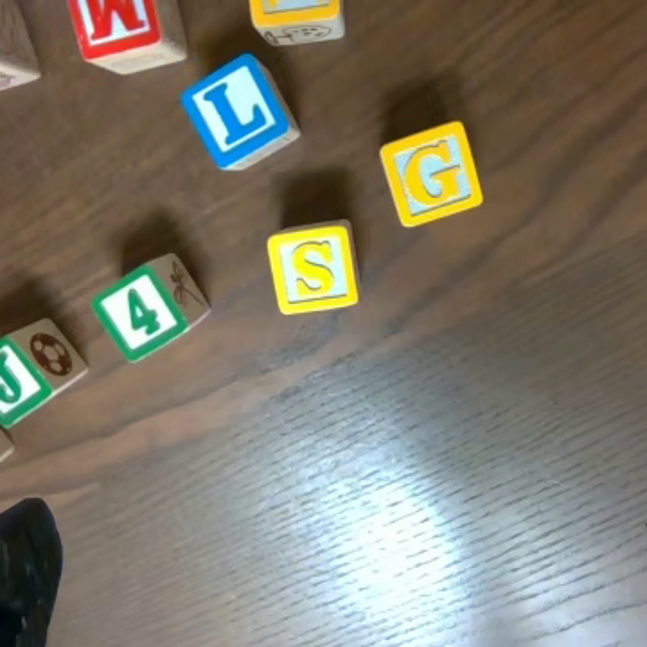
In the camera image, the small wooden cube near column 151, row 308 is absent from which side of the yellow cube near column 426, row 160: right or left?
[A] left
[B] right
Answer:
B
Would swinging the camera left bring the red-lettered cube near column 132, row 35 closer to the middle of the image?
[A] yes
[B] no
Answer:
A
To tow the red-lettered cube near column 132, row 35 toward the nearer side edge of the picture, do you pull it right?
[A] no
[B] yes
Answer:
A
If a tracker's offset is estimated x minus true x (rightward positive), and it put the estimate on the yellow cube near column 426, row 160 when the truth was the small wooden cube near column 151, row 308, is the offset negative or positive?
[A] positive
[B] negative
Answer:
A
